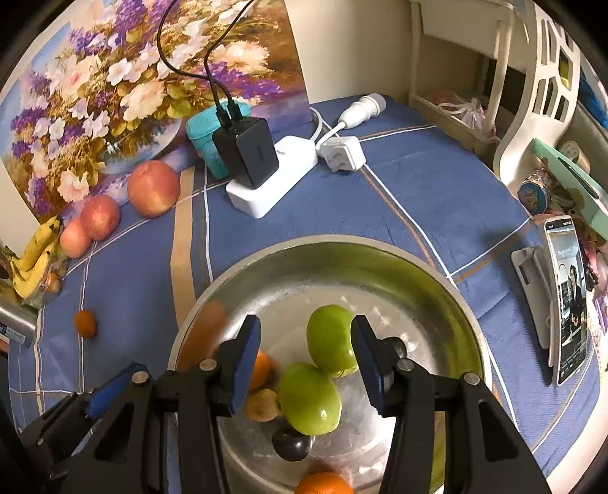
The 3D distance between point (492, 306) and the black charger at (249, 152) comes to 10.4 inches.
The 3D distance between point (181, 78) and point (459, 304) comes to 16.3 inches.
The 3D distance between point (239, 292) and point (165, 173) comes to 7.9 inches.
